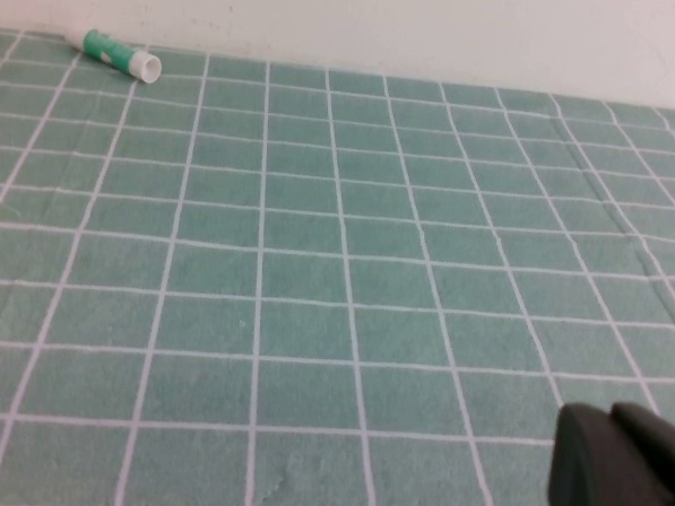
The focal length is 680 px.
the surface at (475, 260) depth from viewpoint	42 cm
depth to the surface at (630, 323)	40 cm
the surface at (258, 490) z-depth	27 cm
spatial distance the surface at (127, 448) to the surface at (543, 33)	50 cm
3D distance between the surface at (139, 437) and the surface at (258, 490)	5 cm
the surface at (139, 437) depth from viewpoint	28 cm
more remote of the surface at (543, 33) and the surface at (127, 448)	The surface at (543, 33)
